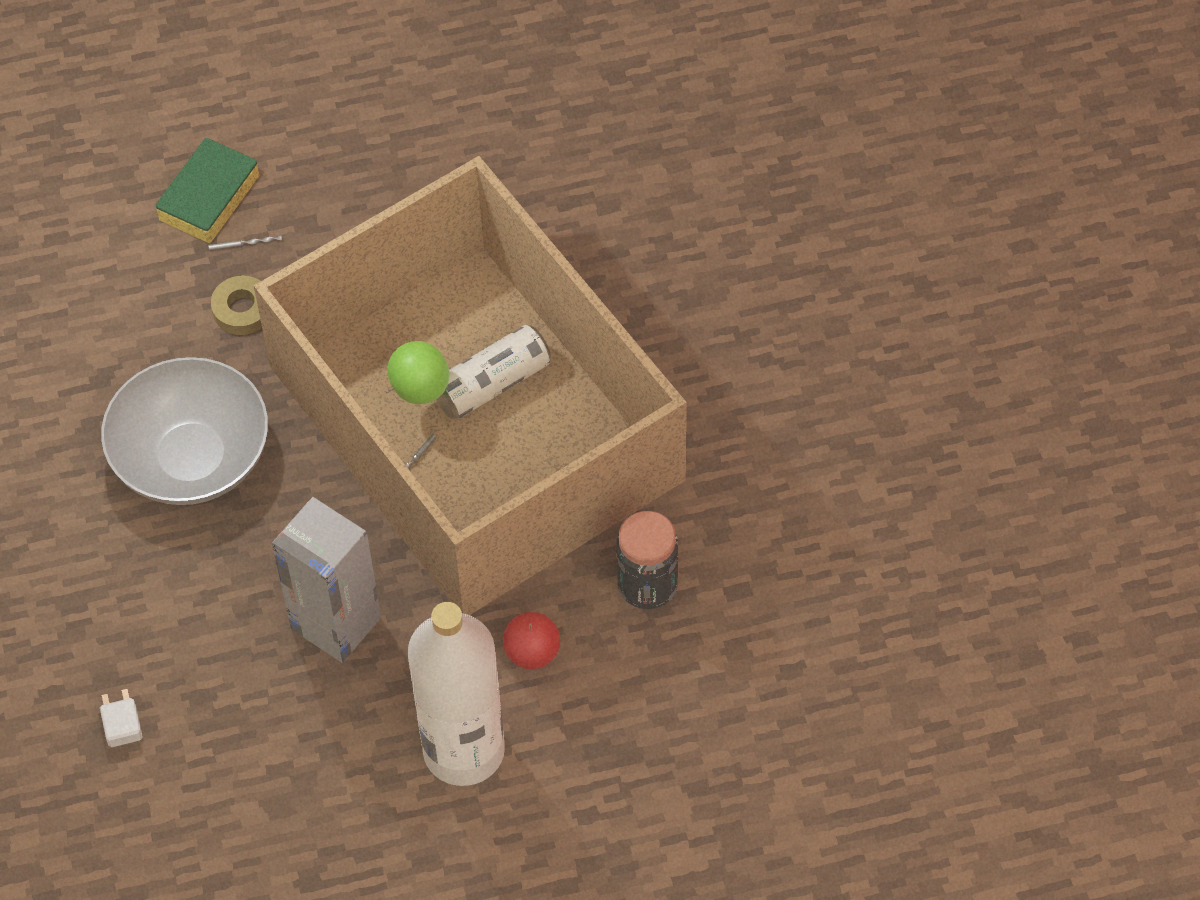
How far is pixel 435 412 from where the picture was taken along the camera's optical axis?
3.61 meters

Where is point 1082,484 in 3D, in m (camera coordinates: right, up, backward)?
(0.540, -0.039, -3.553)

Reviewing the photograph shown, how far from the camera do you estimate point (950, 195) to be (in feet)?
12.31

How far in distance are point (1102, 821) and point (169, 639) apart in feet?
3.37

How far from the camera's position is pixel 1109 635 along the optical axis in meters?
3.46

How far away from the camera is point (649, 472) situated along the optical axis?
3492mm

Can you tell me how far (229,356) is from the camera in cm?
365.8

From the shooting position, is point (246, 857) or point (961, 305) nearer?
point (246, 857)

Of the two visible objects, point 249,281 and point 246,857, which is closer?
point 246,857

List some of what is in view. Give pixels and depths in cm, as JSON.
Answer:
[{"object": "bowl", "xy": [185, 430], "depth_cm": 360.4}, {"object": "can", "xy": [494, 371], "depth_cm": 358.0}]

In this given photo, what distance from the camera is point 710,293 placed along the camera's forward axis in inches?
145.26

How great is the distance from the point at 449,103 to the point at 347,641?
748mm

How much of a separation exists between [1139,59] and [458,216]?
868 mm

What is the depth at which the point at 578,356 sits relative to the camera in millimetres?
3627

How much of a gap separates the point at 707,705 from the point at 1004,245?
69.2 cm

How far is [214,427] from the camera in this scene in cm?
360.5

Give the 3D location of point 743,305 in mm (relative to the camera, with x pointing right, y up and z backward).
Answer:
(166, 167, -3681)
